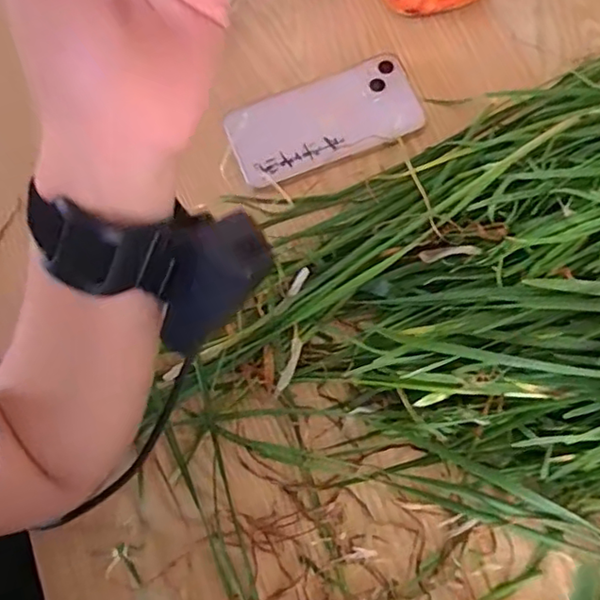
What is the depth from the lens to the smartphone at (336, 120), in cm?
45.9
